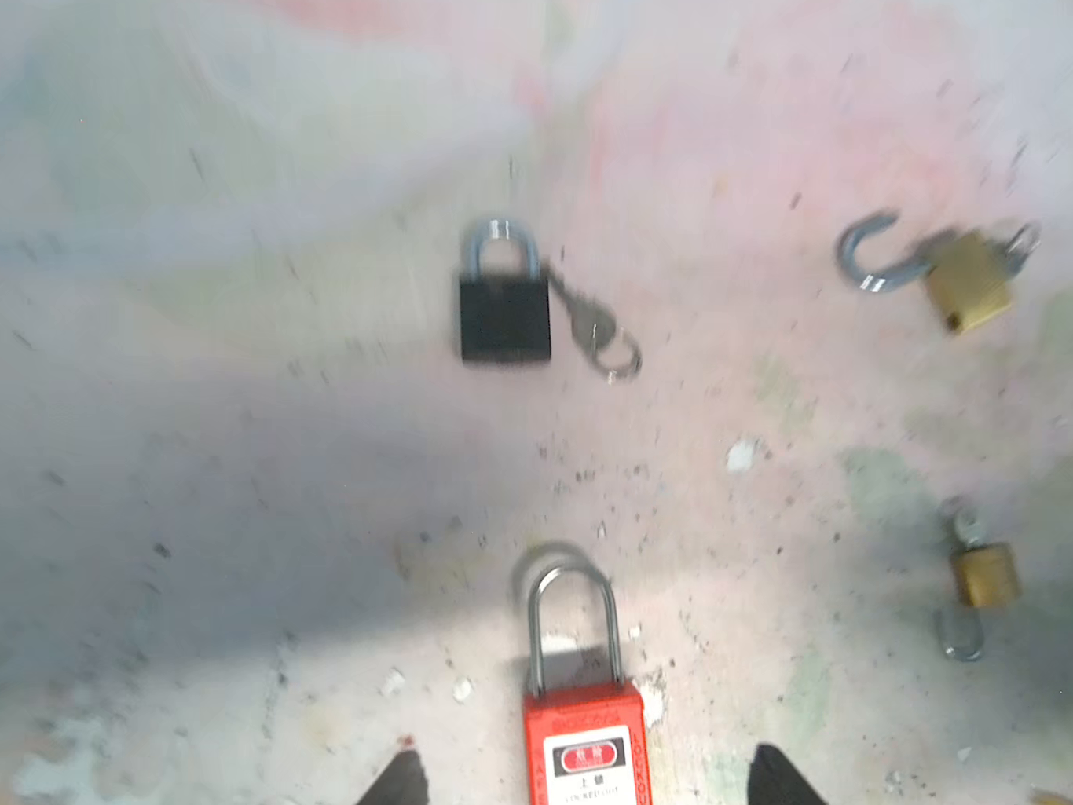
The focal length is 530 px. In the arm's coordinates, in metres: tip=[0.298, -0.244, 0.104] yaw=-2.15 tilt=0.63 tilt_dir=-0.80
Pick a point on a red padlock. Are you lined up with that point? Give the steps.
Red padlock: at (584, 726)
Where the gripper would land if it went straight down: (534, 667)
Error right in the picture: about 0.014 m
Error up in the picture: about -0.015 m
Picture right, in the arm's axes = (cos(yaw), sin(yaw)) = (cos(-2.15), sin(-2.15)) = (-0.547, -0.837)
Picture up, in the arm's axes = (-sin(yaw), cos(yaw)) = (0.837, -0.547)
Move = error right * picture right + error up * picture up = 0.014 * (-0.547, -0.837) + (-0.015) * (0.837, -0.547) = (-0.020, -0.004) m
Target = tip + move = (0.298, -0.244) + (-0.020, -0.004) = (0.278, -0.248) m
Distance to move = sqrt((-0.020)^2 + (-0.004)^2) = 0.02040 m
Lined up (within 0.02 m)? 0.02040 >= 0.02, so no
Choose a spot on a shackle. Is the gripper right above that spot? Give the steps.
Shackle: at (573, 563)
Where the gripper would land if it went straight down: (534, 667)
Error right in the picture: about 0.014 m
Error up in the picture: about 0.033 m
Picture right, in the arm's axes = (cos(yaw), sin(yaw)) = (cos(-2.15), sin(-2.15)) = (-0.547, -0.837)
Picture up, in the arm's axes = (-sin(yaw), cos(yaw)) = (0.837, -0.547)
Move = error right * picture right + error up * picture up = 0.014 * (-0.547, -0.837) + 0.033 * (0.837, -0.547) = (0.020, -0.030) m
Target = tip + move = (0.298, -0.244) + (0.020, -0.030) = (0.318, -0.274) m
Distance to move = sqrt(0.020^2 + (-0.030)^2) = 0.036 m
Lined up (within 0.02 m)? 0.036 >= 0.02, so no
